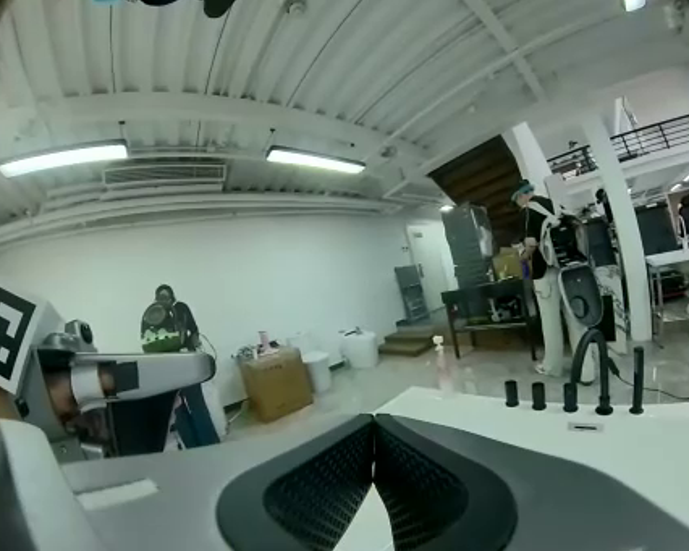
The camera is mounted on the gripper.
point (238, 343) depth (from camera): 2928 mm
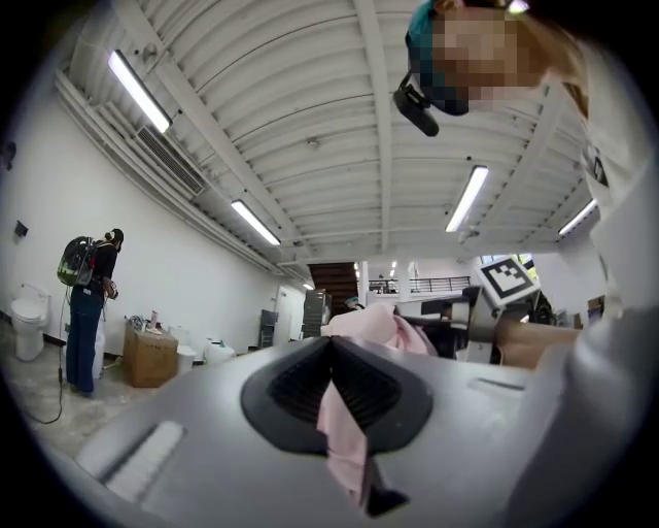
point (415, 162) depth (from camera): 1494 mm
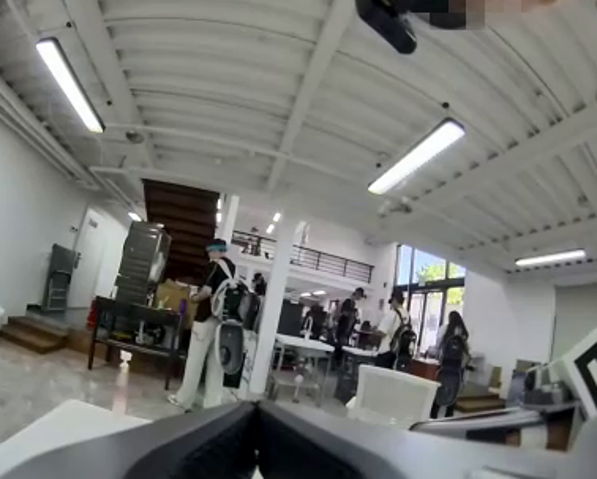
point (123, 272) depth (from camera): 2674 mm
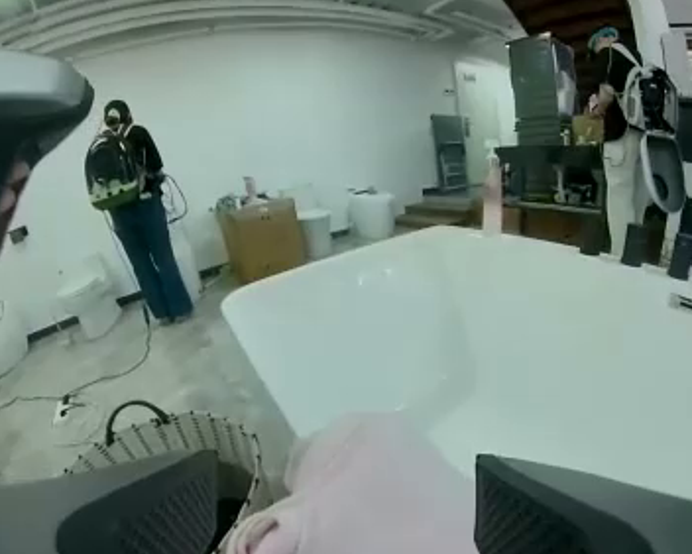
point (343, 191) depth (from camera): 3494 mm
